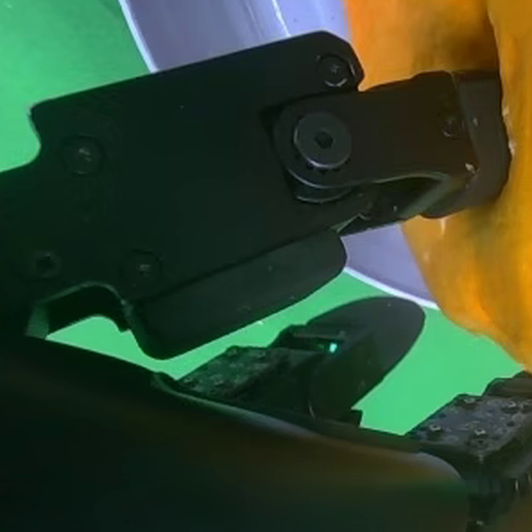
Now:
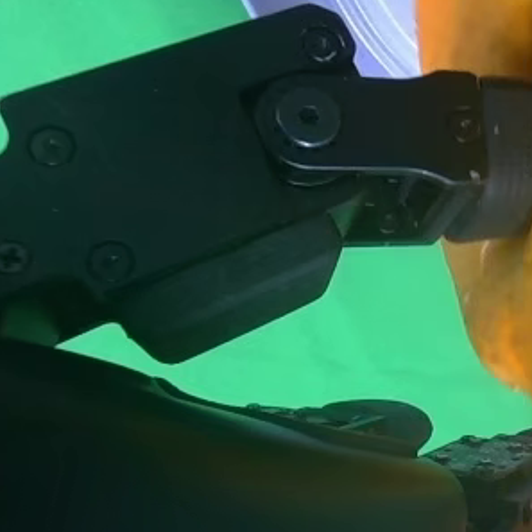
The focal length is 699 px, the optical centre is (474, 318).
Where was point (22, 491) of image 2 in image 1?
on the gripper
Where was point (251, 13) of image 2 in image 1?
hidden
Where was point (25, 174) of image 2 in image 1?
on the gripper
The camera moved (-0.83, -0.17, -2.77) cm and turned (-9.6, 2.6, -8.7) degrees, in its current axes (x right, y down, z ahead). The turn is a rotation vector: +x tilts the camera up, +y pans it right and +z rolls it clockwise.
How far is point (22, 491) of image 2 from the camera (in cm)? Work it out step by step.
Same point in image 1: it moves with the camera, so can't triangulate
Estimated depth ≈ 4.8 cm
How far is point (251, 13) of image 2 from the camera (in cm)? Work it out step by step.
Same point in image 1: hidden, so can't triangulate
Estimated depth ≈ 19.9 cm
